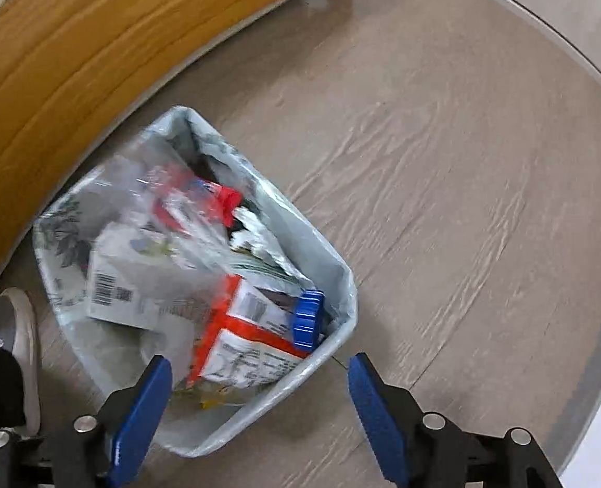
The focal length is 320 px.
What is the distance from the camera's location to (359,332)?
38.8cm

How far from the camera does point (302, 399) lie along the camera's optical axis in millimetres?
364

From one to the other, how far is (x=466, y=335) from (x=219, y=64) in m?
0.618

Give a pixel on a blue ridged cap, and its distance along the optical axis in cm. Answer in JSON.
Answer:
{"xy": [307, 320], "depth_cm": 25.4}

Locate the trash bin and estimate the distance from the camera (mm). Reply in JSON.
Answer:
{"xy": [331, 348], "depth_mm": 208}

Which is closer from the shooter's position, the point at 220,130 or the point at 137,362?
the point at 137,362

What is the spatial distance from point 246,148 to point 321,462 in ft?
1.501

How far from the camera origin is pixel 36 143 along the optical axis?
32.7 centimetres

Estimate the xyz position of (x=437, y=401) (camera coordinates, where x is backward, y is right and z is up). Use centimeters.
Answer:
(-35.8, 18.7, -19.9)

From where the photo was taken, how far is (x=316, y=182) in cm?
45.2

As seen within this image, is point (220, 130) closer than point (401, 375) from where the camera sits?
No

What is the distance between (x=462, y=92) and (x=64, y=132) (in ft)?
2.253

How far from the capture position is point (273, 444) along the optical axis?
0.346 meters

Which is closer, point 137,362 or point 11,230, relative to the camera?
point 137,362

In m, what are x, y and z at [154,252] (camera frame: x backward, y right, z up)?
(-0.256, -0.125, -0.005)

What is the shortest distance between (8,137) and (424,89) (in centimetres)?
66.8

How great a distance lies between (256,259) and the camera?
0.942 feet

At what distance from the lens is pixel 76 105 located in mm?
354

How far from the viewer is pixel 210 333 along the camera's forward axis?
216 millimetres

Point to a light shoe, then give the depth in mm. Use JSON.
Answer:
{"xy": [21, 328], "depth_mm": 364}
